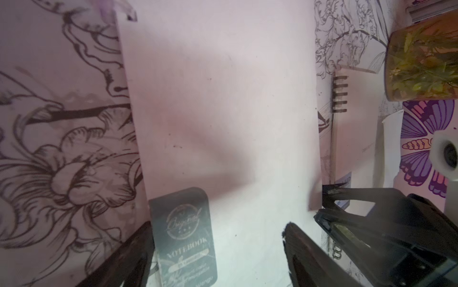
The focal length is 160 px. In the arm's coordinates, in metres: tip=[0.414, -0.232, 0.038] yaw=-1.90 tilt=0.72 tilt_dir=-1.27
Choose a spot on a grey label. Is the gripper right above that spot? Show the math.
Grey label: pixel (183, 236)
Where the gripper would land: (207, 218)
Offset right in the picture ≈ -0.017 m
Offset up in the picture ≈ -0.006 m
Picture right, in the arm's axes = (cos(yaw), sin(yaw)) = (cos(-1.90), sin(-1.90)) = (-0.323, -0.946)
Picture up, in the arm's axes = (-sin(yaw), cos(yaw)) = (0.946, -0.323)
Move = offset right × picture right + offset up × picture up = -0.017 × (-0.323, -0.946) + (-0.006) × (0.946, -0.323) = (0.000, 0.018) m
Target = tip + move = (0.414, -0.232) + (0.000, 0.018) = (0.414, -0.214) m
Distance to move = √(0.000² + 0.018²) = 0.018 m
Lined up (within 0.02 m)? 0.018 < 0.02, so yes
